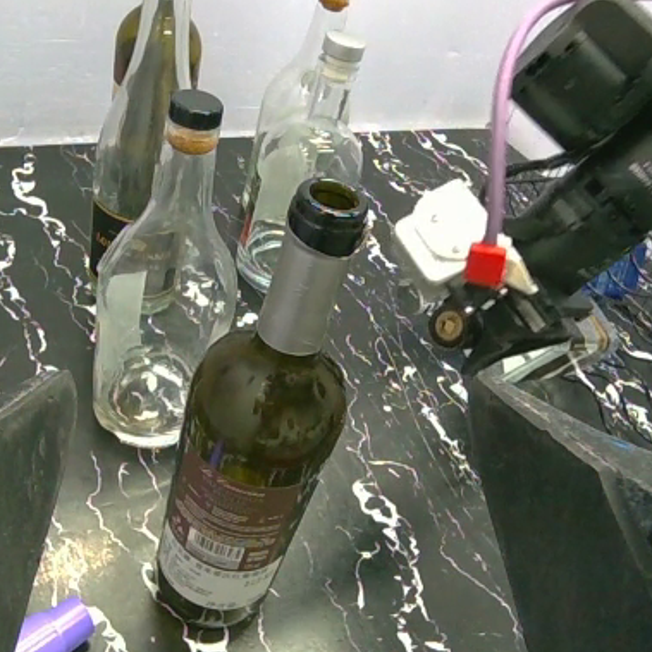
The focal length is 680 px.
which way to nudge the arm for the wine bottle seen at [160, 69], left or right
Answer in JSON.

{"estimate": "left"}

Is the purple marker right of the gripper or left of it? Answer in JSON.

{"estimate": "left"}

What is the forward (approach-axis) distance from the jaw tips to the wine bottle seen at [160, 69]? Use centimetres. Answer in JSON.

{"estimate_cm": 34.1}

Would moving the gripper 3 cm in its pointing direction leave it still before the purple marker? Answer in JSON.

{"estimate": false}

